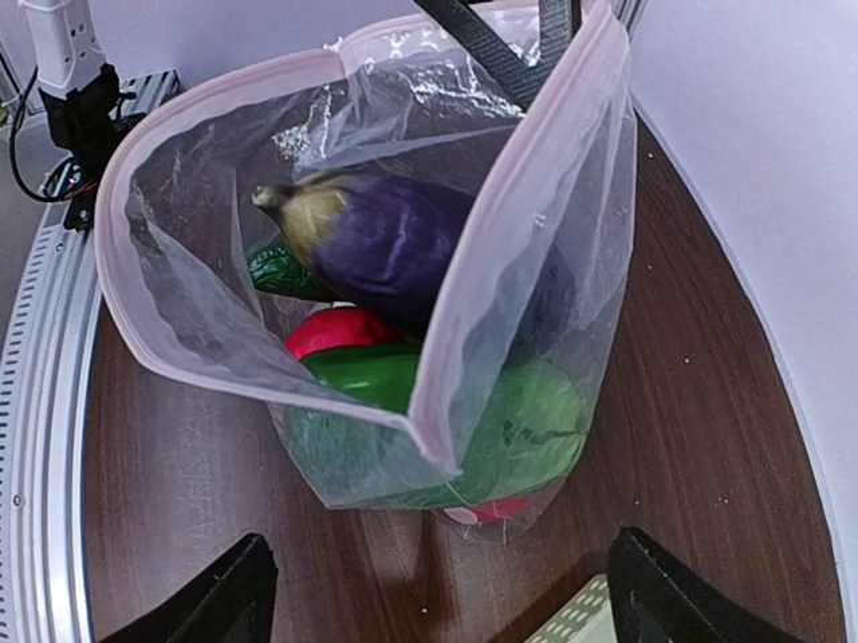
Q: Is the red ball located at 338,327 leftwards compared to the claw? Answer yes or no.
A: Yes
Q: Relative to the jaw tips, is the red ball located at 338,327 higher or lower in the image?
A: Higher
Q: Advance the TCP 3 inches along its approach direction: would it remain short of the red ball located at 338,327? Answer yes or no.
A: Yes
